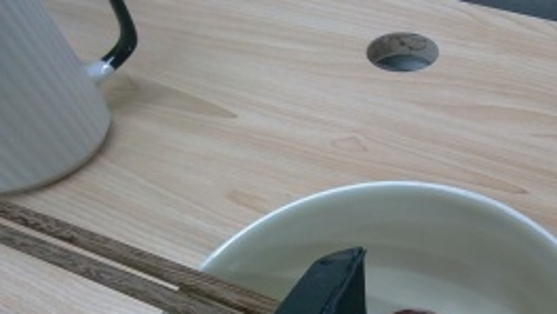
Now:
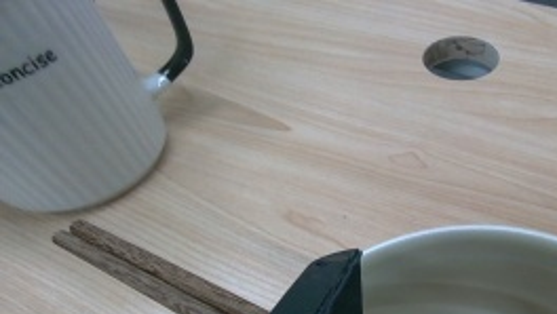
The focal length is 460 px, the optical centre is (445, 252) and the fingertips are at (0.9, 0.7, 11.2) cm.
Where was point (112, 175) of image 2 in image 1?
[55, 159]
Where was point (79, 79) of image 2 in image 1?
[24, 68]
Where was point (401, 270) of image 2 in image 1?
[331, 234]
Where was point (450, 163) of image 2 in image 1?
[389, 146]
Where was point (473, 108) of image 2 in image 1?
[413, 97]
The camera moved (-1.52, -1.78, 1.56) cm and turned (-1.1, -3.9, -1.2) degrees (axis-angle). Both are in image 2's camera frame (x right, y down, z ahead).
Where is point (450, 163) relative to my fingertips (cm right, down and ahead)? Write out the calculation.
Same point in image 1: (389, 146)
Lens distortion: small
Corrected for the turn = (389, 146) rotated by (1.1, 3.9, 1.2) degrees = (423, 136)
Shift in x = 423 - 450 = -27 px
Pixels from centre = 423 - 445 = -22 px
Depth = (focal length * move right - pixels from centre * move ahead) / shift = (460 * (-1.52) - (-22) * 1.56) / (-27) = (-699.2 - (-34.32)) / (-27) = -664.88 / (-27) = 24.6 cm
Right of the camera = (x - centre x) * depth / focal length = (450 - 445) * 24.6 / 460 = 0.3 cm
Down from the camera = (y - centre y) * depth / focal length = (163 - 252) * 24.6 / 460 = -4.8 cm
From the fingertips = (right, down, depth) - fingertips = (0.3, -4.8, 24.6) - (0.9, 0.7, 11.2) = (-0.6, -5.5, 13.4) cm
Between the fingers? no
